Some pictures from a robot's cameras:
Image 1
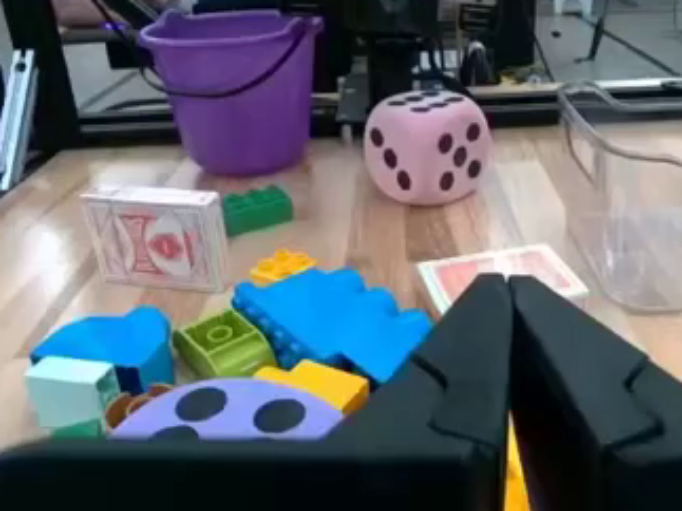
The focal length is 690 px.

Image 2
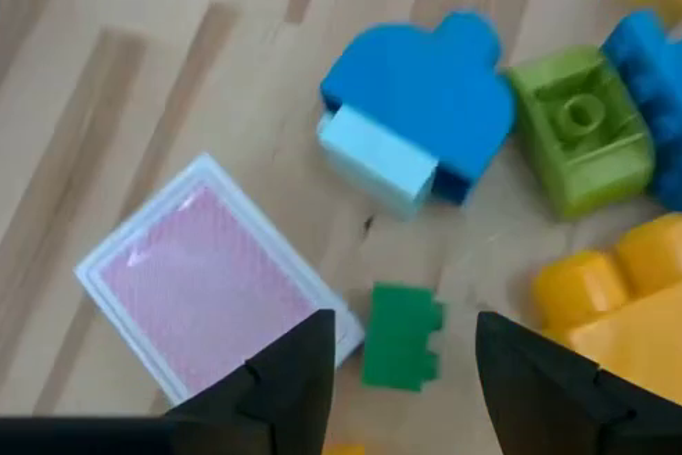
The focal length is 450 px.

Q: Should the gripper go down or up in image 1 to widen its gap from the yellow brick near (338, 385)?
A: Up
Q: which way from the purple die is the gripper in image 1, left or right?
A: Right
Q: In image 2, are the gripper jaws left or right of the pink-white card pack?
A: Right
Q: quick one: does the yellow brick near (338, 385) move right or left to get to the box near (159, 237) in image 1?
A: Left
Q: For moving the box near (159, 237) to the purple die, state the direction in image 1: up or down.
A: Down
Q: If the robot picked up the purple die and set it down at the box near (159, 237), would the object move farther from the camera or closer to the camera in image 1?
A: Farther
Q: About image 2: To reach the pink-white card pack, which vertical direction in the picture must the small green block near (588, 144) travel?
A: Down
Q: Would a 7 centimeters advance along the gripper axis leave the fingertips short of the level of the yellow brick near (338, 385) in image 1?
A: Yes
